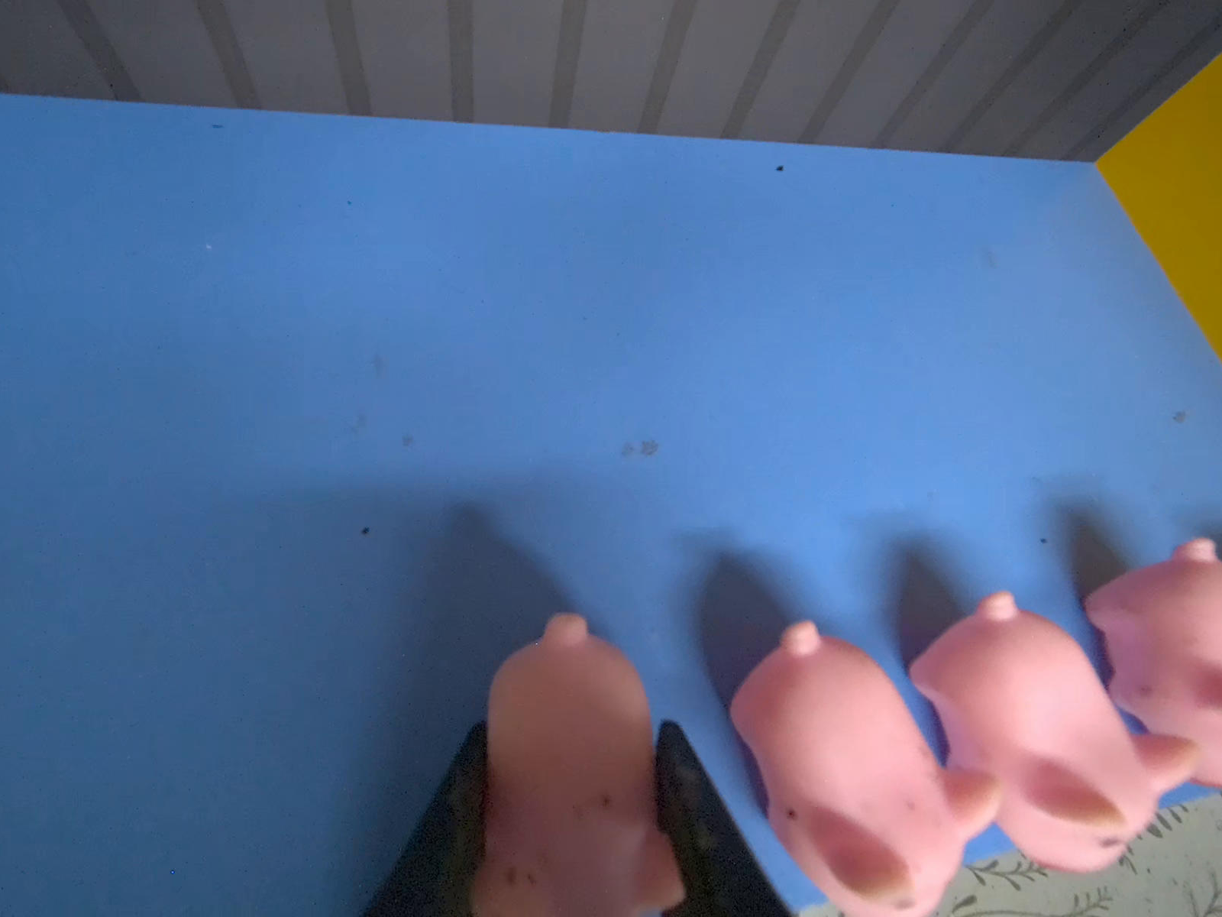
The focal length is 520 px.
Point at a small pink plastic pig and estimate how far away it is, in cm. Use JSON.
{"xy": [875, 819], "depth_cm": 8.7}
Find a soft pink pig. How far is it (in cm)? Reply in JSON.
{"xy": [1181, 619], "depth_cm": 11.7}
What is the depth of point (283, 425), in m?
0.117
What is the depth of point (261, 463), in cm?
11.4
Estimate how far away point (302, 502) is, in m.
0.112
